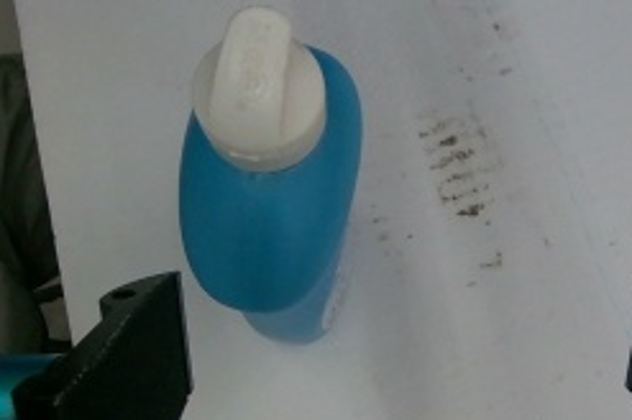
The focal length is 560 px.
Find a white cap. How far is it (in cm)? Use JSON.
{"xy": [257, 80], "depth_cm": 12.8}
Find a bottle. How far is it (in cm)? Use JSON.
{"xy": [272, 137], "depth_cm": 13.2}
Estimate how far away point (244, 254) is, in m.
0.16
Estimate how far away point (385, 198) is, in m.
0.33
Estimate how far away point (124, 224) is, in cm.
32.3
